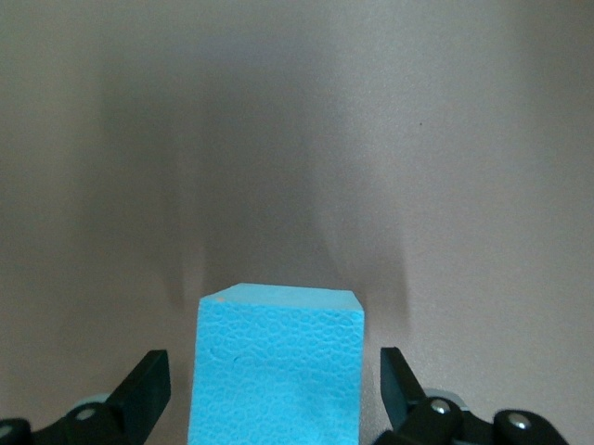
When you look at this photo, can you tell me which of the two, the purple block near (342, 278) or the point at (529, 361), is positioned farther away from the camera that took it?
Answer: not in view
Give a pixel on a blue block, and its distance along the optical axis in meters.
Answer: (277, 366), 0.122 m
